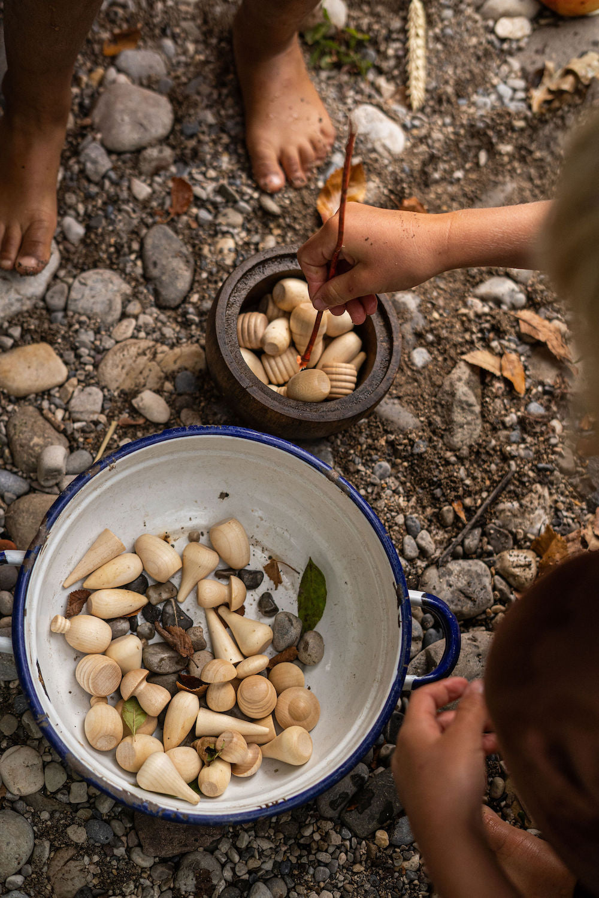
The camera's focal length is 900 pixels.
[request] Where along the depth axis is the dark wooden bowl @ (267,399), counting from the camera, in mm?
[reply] 634 millimetres.
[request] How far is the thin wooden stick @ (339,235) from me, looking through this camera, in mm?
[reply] 573 millimetres.
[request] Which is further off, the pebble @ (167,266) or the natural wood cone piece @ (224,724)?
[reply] The pebble.
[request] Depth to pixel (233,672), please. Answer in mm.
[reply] 611 millimetres.
